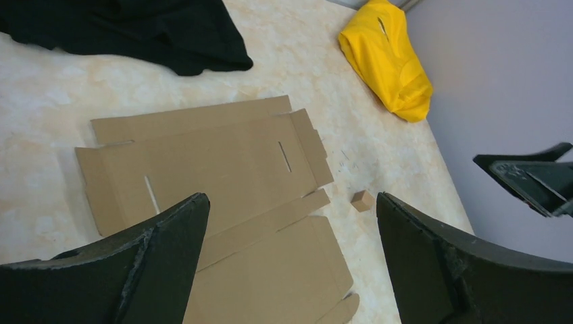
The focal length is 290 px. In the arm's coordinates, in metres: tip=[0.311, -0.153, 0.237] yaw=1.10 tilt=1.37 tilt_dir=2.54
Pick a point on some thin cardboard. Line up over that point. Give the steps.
Thin cardboard: at (237, 151)
Going straight down, the gripper lands at: (179, 256)
Error right in the image ≈ 0.052 m
Error up in the image ≈ 0.142 m
Image right, in the arm's axes = (cos(yaw), sin(yaw)) = (cos(1.10), sin(1.10)) = (0.454, 0.891)
Image up, in the arm's axes = (-sin(yaw), cos(yaw)) = (-0.891, 0.454)
Move = error right · image right + error up · image up = 0.052 · (0.454, 0.891) + 0.142 · (-0.891, 0.454) = (-0.103, 0.111) m
New position = tip + move = (0.311, -0.153) + (-0.103, 0.111) = (0.208, -0.042) m
Distance to move = √((-0.103)² + 0.111²) = 0.151 m
Lined up before the move (within 0.02 m)? 0.151 ≥ 0.02, so no
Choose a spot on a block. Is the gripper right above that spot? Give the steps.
Block: at (363, 202)
Going straight down, the gripper lands at: (179, 256)
Error right in the image ≈ 0.277 m
Error up in the image ≈ 0.110 m
Image right, in the arm's axes = (cos(yaw), sin(yaw)) = (cos(1.10), sin(1.10)) = (0.454, 0.891)
Image up, in the arm's axes = (-sin(yaw), cos(yaw)) = (-0.891, 0.454)
Move = error right · image right + error up · image up = 0.277 · (0.454, 0.891) + 0.110 · (-0.891, 0.454) = (0.028, 0.297) m
New position = tip + move = (0.311, -0.153) + (0.028, 0.297) = (0.339, 0.144) m
Distance to move = √(0.028² + 0.297²) = 0.298 m
Lined up (within 0.02 m)? 0.298 ≥ 0.02, so no
